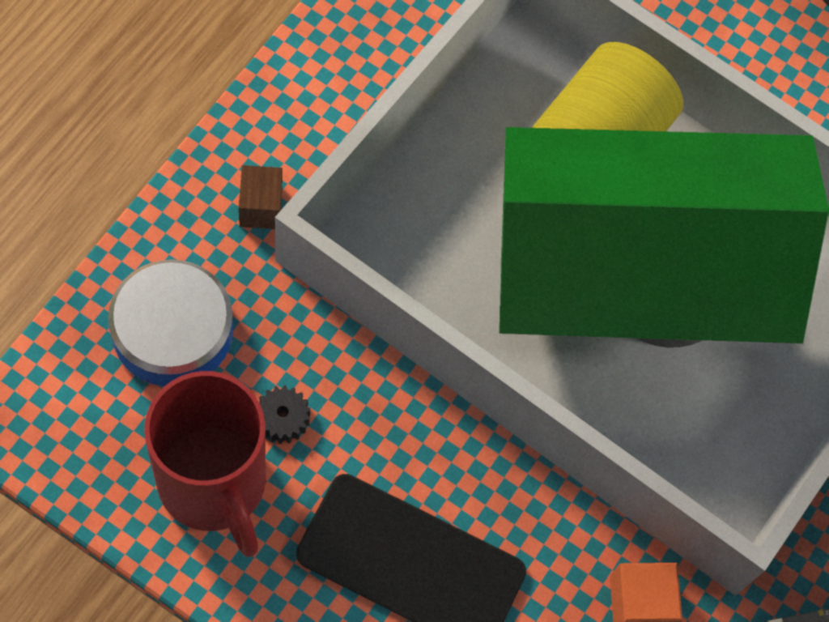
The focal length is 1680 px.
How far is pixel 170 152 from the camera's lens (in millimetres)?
1978

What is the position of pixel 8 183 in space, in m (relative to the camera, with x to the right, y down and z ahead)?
(-0.470, -0.148, 1.947)

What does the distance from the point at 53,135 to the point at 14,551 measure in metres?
0.497

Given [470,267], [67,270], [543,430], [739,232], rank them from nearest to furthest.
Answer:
1. [739,232]
2. [543,430]
3. [470,267]
4. [67,270]

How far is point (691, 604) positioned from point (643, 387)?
0.514 ft

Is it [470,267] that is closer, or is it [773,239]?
[773,239]

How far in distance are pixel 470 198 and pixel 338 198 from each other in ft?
0.328

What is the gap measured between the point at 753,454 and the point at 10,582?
2.982ft

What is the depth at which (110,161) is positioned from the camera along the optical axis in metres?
1.968

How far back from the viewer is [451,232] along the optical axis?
4.042 ft

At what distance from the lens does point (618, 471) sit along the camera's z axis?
3.636ft

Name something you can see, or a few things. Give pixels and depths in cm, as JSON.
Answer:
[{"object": "gear", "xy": [289, 406], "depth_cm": 116.0}, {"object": "phone", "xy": [407, 557], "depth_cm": 113.4}]

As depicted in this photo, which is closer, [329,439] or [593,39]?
[329,439]

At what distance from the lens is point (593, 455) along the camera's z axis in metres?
1.114

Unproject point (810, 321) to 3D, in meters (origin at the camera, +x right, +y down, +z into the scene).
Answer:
(0.289, 0.008, 1.227)

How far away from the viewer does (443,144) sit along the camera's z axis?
125.8 centimetres

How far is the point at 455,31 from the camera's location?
1.212 m

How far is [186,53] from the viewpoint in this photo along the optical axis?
202.9cm
